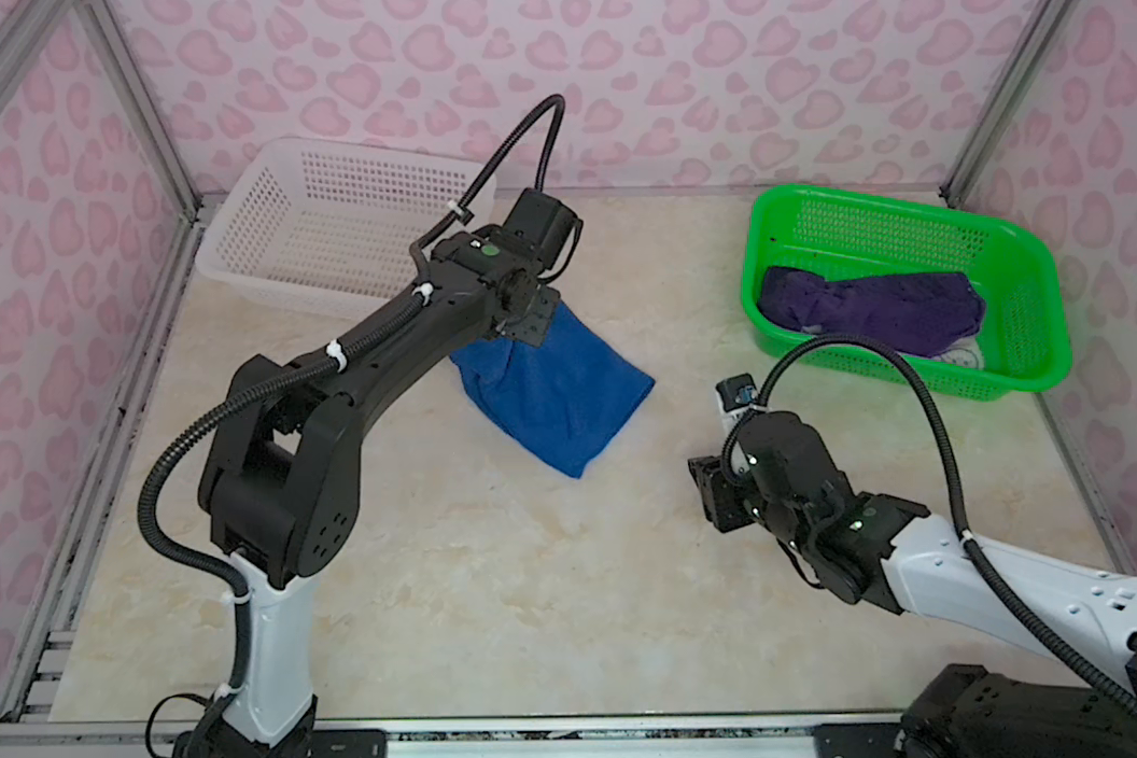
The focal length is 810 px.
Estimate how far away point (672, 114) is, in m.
1.163
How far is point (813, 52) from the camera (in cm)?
108.3
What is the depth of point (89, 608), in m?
0.864
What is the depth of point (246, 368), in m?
0.532
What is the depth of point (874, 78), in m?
1.115
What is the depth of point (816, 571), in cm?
65.0
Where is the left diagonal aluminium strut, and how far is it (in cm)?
(40, 1), 88.1 cm
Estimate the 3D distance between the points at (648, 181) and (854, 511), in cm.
69.1
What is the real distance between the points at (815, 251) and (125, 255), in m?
0.967
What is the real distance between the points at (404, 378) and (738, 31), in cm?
71.9
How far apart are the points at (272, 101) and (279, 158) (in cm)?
8.1
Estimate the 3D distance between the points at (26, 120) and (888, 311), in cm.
106.3
